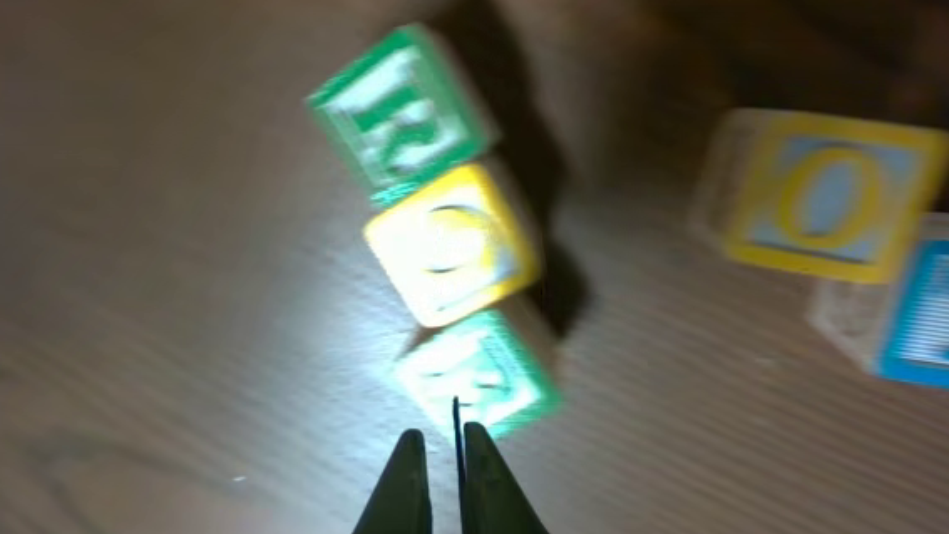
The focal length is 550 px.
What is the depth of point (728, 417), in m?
0.15
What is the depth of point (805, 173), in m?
0.10
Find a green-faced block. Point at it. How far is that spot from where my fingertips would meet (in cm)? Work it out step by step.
Where the fingertips would meet: at (427, 471), depth ≈ 9.5 cm
Green-faced block: at (479, 364), depth ≈ 13.0 cm
Forward = object depth − fingertip depth = 13.0 − 9.5 = 3.5 cm
Right of the fingertips ≈ 1.2 cm
Down from the fingertips ≈ -1.3 cm
Total distance = √(forward² + right² + down²) = √(3.5² + 1.2² + (-1.3)²) = 3.9 cm
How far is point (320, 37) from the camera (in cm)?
14.5
